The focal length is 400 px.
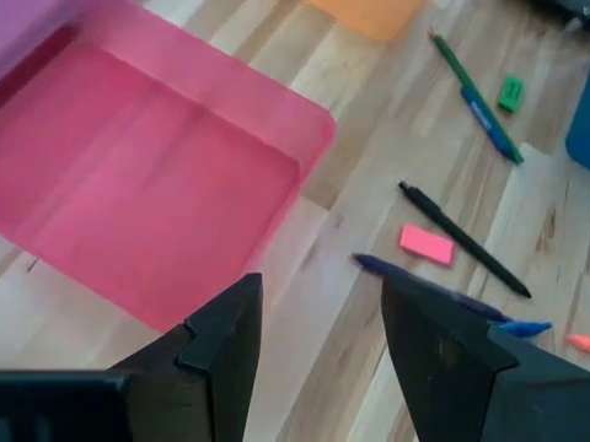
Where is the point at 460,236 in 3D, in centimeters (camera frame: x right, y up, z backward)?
(14.3, -1.3, -34.4)

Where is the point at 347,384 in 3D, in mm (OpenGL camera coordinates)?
(38, -121, -291)

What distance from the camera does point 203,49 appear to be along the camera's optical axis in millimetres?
299

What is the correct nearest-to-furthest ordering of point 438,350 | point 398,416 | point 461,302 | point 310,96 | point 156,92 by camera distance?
1. point 438,350
2. point 398,416
3. point 461,302
4. point 156,92
5. point 310,96

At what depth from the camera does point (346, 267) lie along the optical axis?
323mm

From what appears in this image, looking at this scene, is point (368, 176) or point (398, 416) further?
point (368, 176)

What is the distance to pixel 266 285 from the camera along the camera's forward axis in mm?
307

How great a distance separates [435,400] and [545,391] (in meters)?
0.031

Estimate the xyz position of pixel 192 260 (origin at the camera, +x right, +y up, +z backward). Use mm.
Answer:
(-79, -31, -304)

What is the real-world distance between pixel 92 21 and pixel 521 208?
16.41 inches

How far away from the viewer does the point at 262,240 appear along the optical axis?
319 mm

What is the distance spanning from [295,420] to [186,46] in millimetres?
289

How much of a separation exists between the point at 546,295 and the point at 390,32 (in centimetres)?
30.0

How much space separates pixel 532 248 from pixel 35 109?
0.445 m

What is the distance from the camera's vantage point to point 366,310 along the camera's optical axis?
0.314 metres

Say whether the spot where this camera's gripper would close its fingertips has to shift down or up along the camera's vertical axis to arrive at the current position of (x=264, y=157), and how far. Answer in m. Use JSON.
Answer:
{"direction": "up", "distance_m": 0.075}

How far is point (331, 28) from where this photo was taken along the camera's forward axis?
0.411 metres

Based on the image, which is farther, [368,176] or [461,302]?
[368,176]

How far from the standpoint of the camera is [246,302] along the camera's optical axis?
0.278 feet

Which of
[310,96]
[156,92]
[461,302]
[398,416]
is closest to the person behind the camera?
[398,416]

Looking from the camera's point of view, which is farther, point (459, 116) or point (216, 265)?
point (459, 116)

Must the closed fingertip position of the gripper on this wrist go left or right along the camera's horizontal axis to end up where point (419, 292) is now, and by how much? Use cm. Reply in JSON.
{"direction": "right", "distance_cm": 1.9}

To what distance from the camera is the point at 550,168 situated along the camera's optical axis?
394mm

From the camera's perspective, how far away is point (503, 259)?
349 mm

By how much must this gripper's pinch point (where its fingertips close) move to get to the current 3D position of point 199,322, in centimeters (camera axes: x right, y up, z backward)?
(-2.8, 0.1, 3.4)

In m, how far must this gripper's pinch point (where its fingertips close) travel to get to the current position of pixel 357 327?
0.211

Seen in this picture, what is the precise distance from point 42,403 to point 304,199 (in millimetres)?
308
